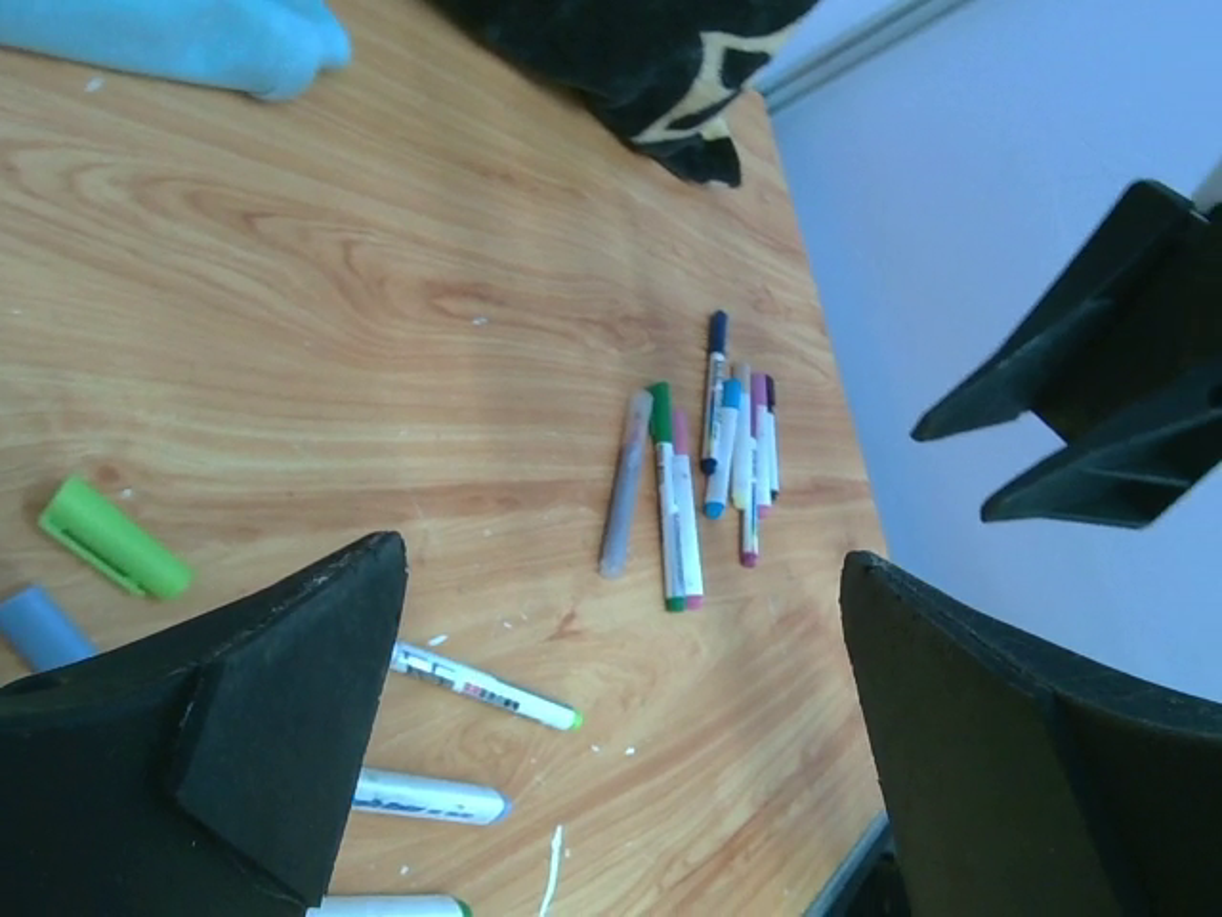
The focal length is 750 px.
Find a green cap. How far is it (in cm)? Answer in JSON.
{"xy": [83, 520], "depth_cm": 19.5}
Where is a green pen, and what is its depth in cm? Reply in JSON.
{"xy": [659, 425], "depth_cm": 45.0}
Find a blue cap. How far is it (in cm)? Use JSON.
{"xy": [718, 319], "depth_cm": 55.6}
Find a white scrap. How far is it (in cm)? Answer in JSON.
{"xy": [558, 839], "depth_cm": 30.9}
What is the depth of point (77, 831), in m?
0.064
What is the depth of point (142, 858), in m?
0.072
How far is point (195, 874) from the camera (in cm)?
8.1
